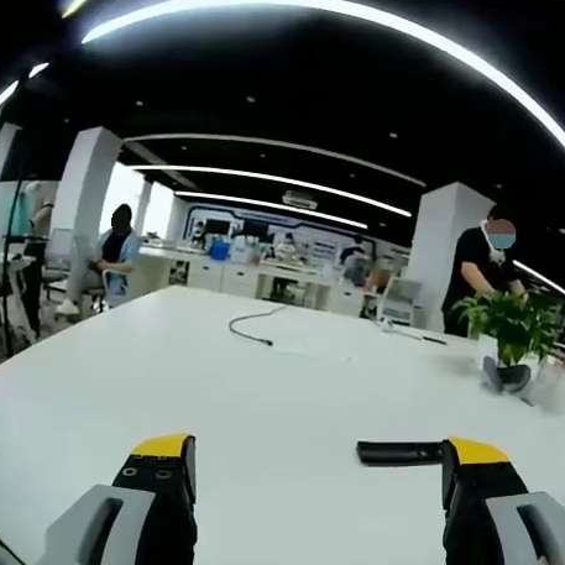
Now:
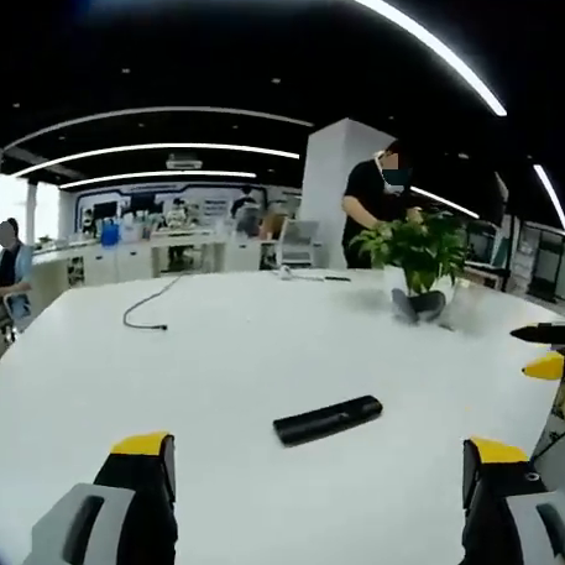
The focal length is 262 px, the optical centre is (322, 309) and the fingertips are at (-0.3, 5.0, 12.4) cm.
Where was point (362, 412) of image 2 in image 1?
[437, 454]
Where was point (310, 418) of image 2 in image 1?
[392, 448]
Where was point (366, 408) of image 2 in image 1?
[443, 452]
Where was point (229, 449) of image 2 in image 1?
[310, 456]
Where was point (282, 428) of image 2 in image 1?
[365, 450]
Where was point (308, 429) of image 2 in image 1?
[389, 457]
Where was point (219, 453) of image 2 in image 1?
[300, 457]
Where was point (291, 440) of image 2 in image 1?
[371, 463]
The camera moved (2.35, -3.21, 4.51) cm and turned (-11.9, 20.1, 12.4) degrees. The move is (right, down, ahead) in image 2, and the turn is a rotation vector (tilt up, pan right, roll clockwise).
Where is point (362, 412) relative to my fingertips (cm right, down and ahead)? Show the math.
Same point in image 1: (437, 454)
Lens distortion: too large to triangulate
Estimated depth ≈ 33.0 cm
Right of the camera ≈ 5.4 cm
Down from the camera ≈ 13.8 cm
Offset = (right, down, depth) − fingertips = (5.4, 13.8, 33.0) − (-0.3, 5.0, 12.4) = (5.7, 8.8, 20.6) cm
Would closing now pinch that exact spot? no
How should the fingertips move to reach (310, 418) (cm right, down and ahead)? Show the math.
Same point in image 1: (392, 448)
Lens distortion: too large to triangulate
Estimated depth ≈ 30.9 cm
Right of the camera ≈ -1.6 cm
Down from the camera ≈ 13.7 cm
Offset = (right, down, depth) − fingertips = (-1.6, 13.7, 30.9) − (-0.3, 5.0, 12.4) = (-1.3, 8.7, 18.5) cm
Would closing now pinch that exact spot? no
